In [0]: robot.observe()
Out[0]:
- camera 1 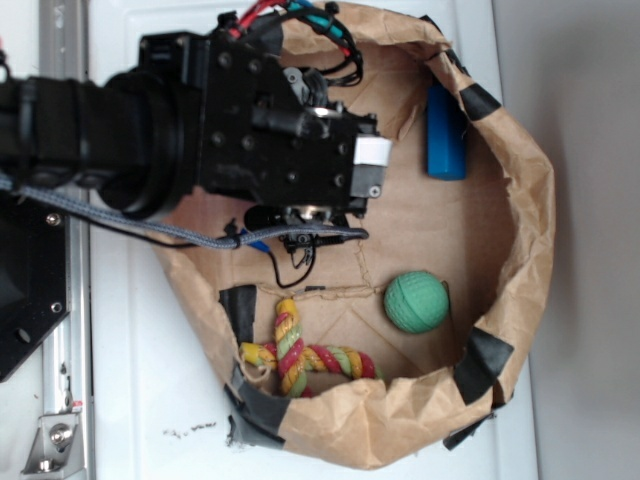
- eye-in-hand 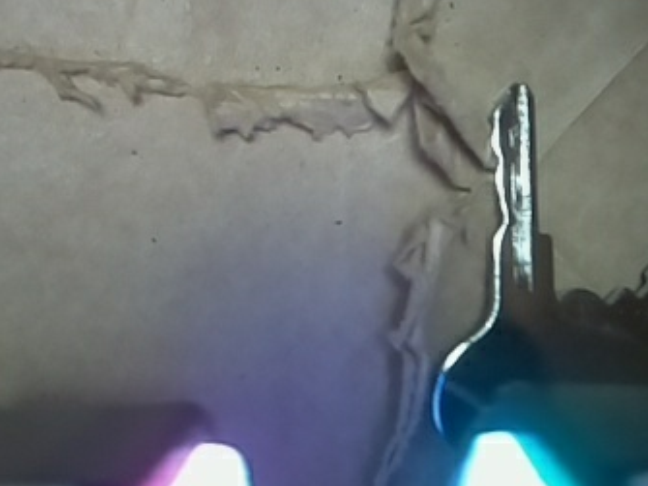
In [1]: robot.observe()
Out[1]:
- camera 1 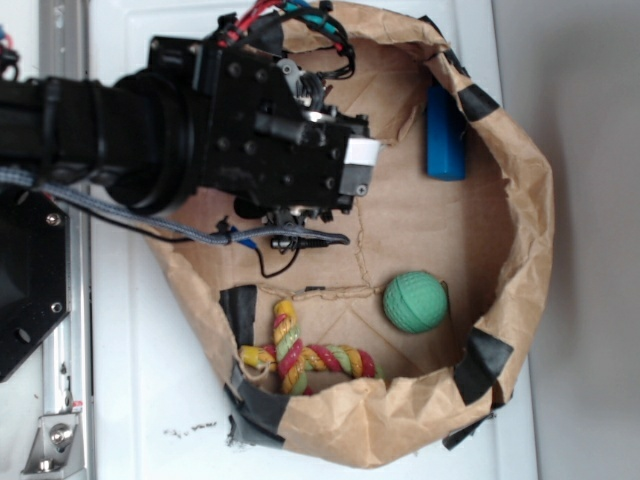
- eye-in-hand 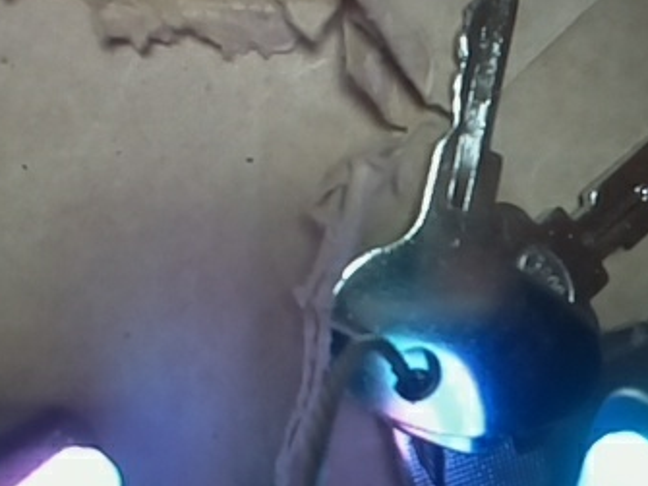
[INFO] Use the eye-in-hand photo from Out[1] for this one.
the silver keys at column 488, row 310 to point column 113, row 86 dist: 4.8 centimeters.
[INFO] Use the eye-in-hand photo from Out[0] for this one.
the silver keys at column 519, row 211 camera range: 8.6 centimeters.
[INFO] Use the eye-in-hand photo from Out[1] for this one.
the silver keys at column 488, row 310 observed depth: 7.5 centimeters.
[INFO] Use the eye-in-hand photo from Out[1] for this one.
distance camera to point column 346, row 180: 7.1 centimeters.
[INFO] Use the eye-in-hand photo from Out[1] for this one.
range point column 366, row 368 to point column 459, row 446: 1.6 centimeters.
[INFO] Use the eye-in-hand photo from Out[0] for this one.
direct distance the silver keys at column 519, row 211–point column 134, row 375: 5.4 centimeters.
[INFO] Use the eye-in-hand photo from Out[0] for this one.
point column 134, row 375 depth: 7.7 centimeters.
